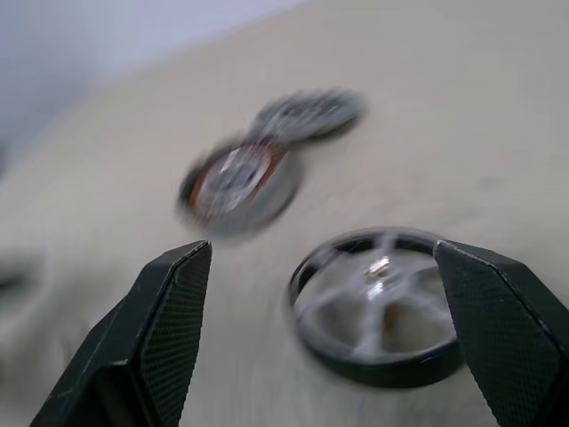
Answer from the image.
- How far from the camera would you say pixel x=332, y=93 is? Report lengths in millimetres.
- I'd estimate 287mm.
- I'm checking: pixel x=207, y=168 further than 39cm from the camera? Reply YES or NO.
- NO
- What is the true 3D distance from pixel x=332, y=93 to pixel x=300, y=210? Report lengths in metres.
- 0.118m
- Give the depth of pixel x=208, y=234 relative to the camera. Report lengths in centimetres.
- Somewhere near 24.3cm.
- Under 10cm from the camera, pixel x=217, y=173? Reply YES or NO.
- NO
